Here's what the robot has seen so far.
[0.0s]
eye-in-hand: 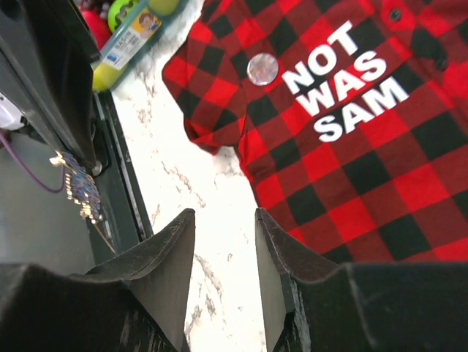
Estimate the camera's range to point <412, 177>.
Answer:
0.298 m
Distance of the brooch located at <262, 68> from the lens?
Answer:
0.403 m
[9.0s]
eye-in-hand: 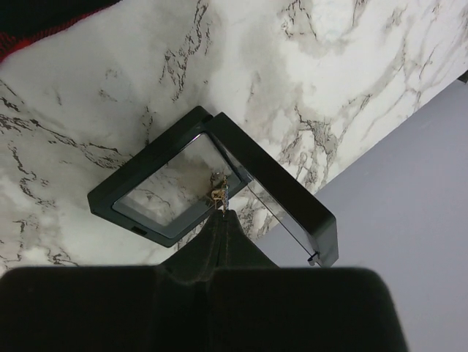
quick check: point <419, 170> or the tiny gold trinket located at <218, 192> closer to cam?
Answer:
The tiny gold trinket located at <218, 192>
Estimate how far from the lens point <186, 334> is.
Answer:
0.050 m
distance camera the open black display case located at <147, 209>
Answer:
0.160 m
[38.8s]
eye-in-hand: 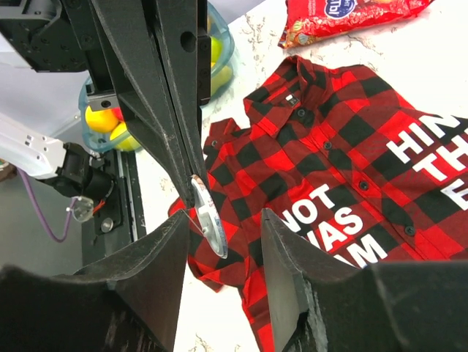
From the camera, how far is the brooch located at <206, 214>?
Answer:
0.134 m
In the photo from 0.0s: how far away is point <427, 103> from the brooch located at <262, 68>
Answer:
0.209 m
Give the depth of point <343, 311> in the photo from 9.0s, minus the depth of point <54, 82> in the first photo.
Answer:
-0.117 m
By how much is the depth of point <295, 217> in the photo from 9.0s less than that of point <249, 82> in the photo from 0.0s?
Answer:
0.315 m
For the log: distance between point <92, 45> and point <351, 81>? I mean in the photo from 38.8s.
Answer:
0.413 m
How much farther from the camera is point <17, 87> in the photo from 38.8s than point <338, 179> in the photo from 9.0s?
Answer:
0.344 m
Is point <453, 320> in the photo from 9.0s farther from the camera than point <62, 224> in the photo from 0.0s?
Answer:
No
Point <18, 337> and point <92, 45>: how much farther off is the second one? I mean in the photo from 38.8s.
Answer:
0.108 m
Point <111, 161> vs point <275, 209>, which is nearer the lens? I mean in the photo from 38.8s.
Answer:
Point <275, 209>
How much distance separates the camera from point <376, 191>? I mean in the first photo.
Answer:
0.309 m
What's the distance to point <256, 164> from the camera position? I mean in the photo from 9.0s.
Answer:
0.109 m
